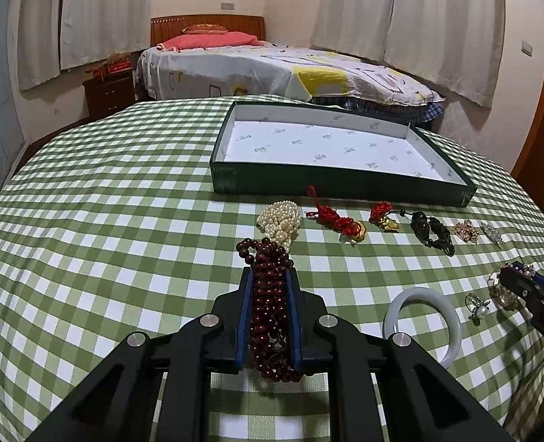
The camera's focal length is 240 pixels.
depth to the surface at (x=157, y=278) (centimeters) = 15.4
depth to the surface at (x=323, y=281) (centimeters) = 16.5
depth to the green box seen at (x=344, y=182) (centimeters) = 22.1
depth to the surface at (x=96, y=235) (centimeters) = 17.4
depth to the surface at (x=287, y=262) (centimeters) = 12.8
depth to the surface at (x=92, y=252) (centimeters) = 16.1
